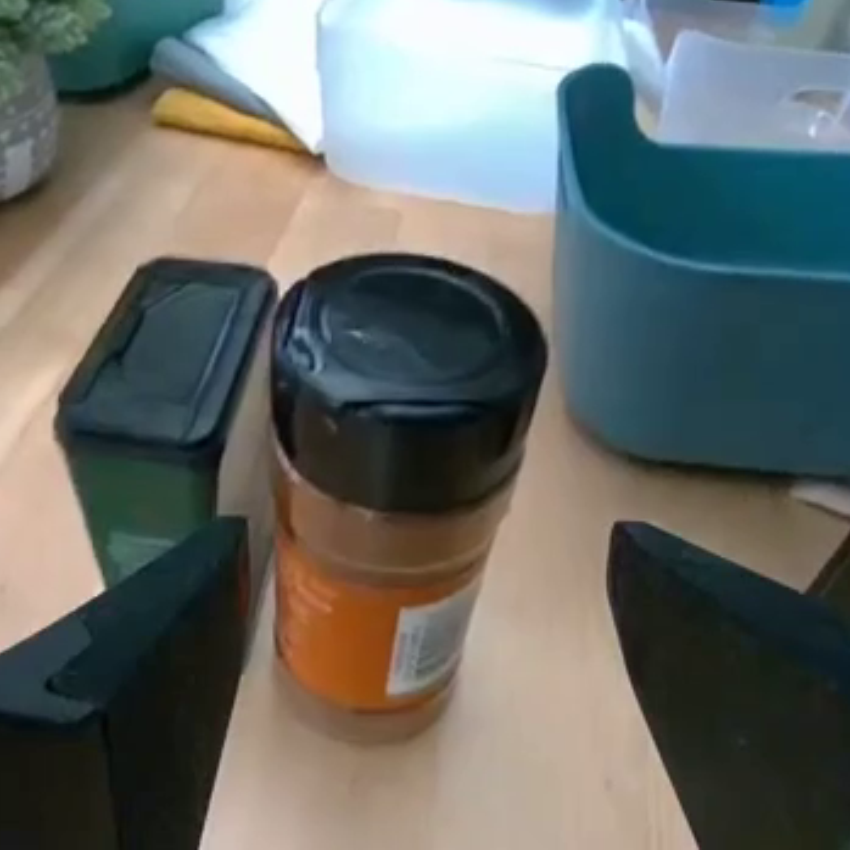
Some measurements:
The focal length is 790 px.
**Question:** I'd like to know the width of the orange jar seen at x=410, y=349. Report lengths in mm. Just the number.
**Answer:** 40

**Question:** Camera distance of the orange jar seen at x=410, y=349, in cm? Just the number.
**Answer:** 12

